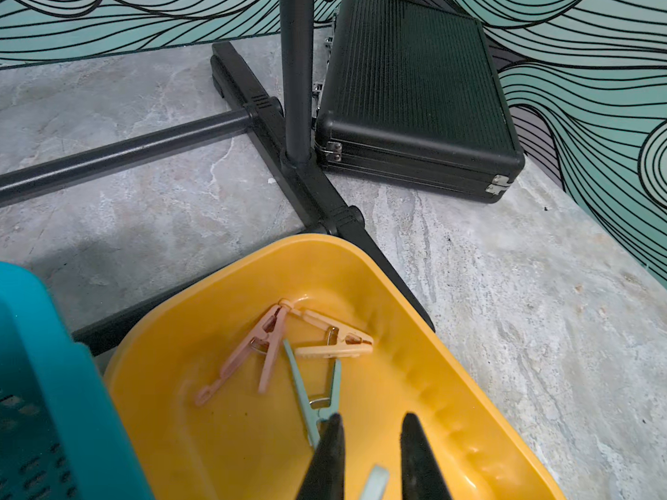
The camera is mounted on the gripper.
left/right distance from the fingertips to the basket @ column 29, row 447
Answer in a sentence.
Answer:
Relative to the jaws, the side-to-side position of the basket @ column 29, row 447 is 20.0cm to the left.
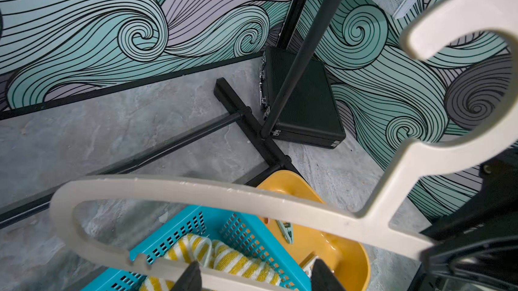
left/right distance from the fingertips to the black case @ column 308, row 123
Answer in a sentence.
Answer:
Relative to the jaws, the side-to-side position of the black case @ column 308, row 123 is 12.8cm to the right.
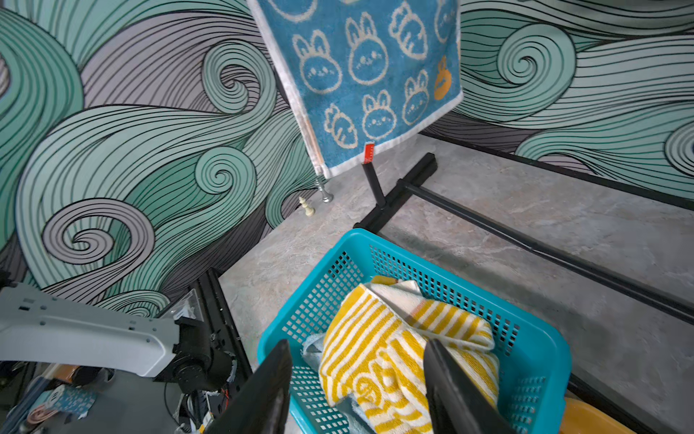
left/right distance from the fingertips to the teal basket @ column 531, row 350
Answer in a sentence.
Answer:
Relative to the jaws, the side-to-side position of the teal basket @ column 531, row 350 is 21.6cm to the right.
